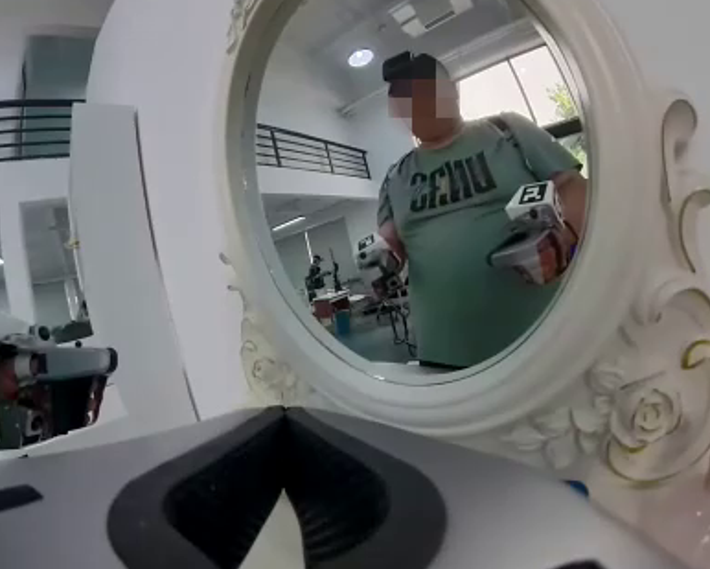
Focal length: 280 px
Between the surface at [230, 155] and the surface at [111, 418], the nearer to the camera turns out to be the surface at [230, 155].
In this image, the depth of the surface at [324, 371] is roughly 37.7 cm.
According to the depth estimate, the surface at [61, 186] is 174.9 cm from the camera.
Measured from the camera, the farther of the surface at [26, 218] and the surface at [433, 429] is the surface at [26, 218].
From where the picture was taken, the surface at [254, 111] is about 41.4 cm away.
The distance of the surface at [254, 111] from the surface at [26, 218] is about 354.3 cm.
